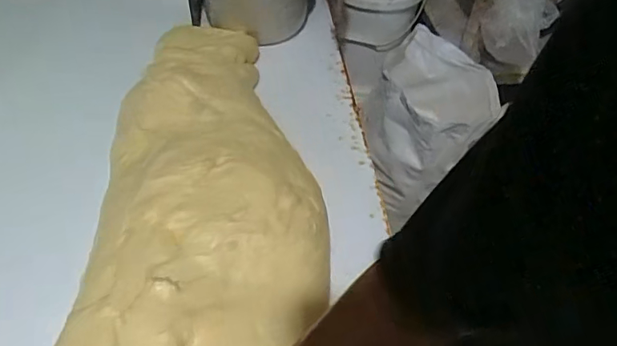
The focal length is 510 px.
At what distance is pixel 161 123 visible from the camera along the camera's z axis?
0.746 meters

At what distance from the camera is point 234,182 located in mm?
654

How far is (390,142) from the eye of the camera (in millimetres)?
1221

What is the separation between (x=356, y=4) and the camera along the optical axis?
1307 millimetres

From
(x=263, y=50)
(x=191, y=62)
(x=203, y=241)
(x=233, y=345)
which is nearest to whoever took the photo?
(x=233, y=345)

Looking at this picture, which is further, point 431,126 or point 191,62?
point 431,126

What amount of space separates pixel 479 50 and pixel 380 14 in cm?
28.5

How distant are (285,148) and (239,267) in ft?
0.691

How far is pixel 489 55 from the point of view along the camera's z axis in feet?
3.992

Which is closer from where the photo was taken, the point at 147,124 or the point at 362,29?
the point at 147,124

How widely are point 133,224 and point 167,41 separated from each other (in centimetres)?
39.4

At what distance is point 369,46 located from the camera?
1.337 meters

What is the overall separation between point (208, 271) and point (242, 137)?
0.228 meters

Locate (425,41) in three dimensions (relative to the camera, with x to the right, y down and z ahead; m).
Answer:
(0.293, -0.331, 1.247)

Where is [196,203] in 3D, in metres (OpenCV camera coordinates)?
(-0.136, 0.036, 0.629)

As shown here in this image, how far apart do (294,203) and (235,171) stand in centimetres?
8.7

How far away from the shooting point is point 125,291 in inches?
22.11

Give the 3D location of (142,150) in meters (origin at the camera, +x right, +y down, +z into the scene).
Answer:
(-0.232, -0.031, 0.722)

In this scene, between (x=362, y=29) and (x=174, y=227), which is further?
(x=362, y=29)

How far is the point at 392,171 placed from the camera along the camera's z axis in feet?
3.972

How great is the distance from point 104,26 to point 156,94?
607 mm

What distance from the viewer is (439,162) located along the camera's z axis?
3.718 ft

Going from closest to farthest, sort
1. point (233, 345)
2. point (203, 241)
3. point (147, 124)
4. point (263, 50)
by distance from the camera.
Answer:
point (233, 345)
point (203, 241)
point (147, 124)
point (263, 50)
